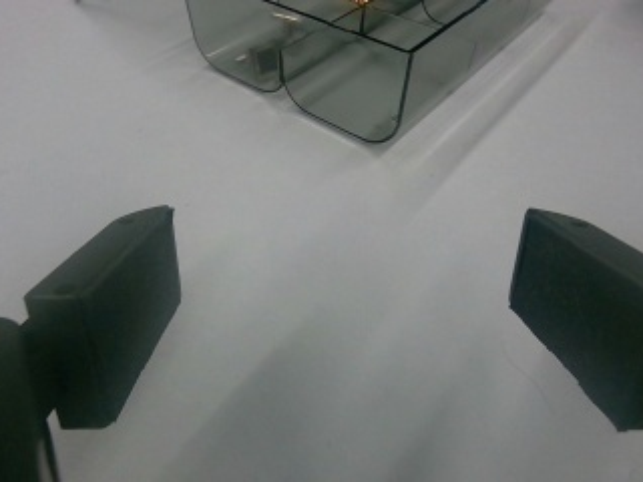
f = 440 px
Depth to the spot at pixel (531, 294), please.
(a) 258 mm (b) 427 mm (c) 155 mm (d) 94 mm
(d)
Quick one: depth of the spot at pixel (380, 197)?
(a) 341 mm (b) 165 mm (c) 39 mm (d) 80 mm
(b)
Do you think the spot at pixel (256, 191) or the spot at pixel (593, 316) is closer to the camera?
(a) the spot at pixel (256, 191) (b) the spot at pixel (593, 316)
(b)
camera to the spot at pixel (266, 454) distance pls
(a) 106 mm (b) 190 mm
(a)
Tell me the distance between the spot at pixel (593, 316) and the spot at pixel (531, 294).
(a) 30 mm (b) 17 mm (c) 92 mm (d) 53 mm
(b)
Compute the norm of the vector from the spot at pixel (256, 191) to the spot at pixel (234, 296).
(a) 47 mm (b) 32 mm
(a)
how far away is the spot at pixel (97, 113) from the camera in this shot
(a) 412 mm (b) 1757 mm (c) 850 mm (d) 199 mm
(d)
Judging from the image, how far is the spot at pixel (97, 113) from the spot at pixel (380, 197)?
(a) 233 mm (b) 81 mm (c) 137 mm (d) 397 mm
(c)
